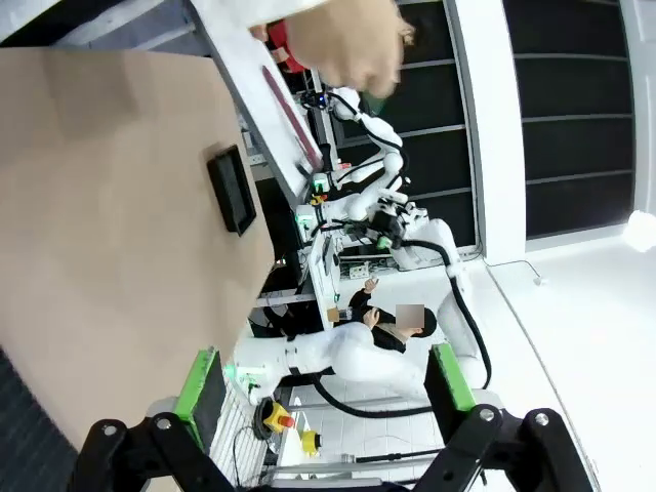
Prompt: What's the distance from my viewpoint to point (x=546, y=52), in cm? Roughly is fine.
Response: Around 367 cm.

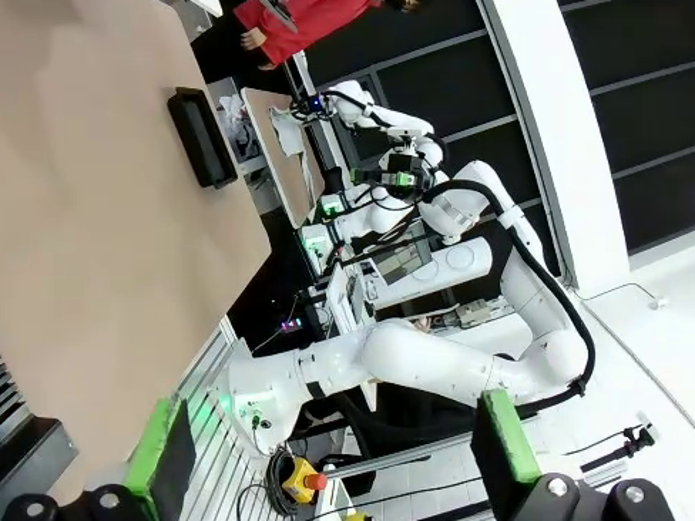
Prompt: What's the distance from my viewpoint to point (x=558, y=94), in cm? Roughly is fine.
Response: Around 425 cm.

